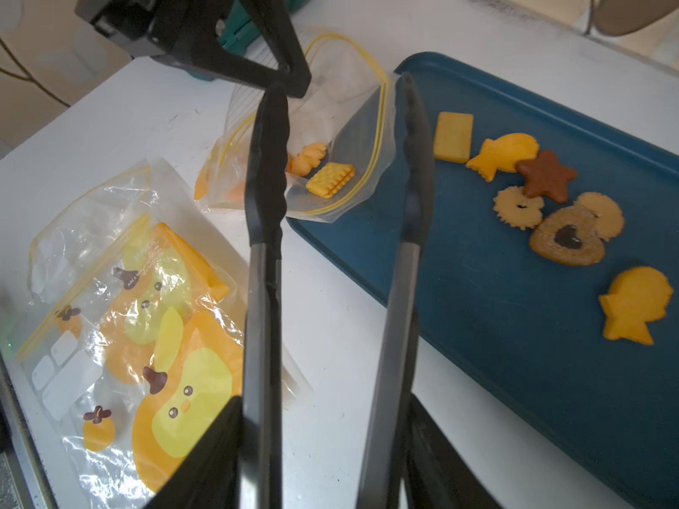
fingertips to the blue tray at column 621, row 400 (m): 0.261
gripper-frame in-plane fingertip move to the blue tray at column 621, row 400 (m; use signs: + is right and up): 0.226, -0.101
